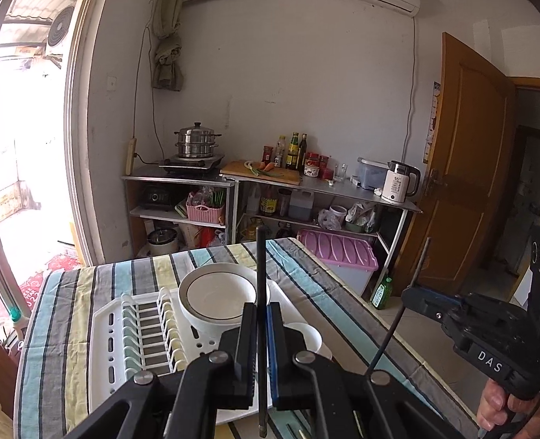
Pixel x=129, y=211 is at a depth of 1.44 m.
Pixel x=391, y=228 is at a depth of 1.51 m.
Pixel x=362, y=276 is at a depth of 1.40 m.
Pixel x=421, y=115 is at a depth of 1.45 m.
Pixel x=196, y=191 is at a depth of 1.48 m.
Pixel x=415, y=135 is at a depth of 1.52 m.
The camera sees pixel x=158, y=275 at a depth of 0.51 m.
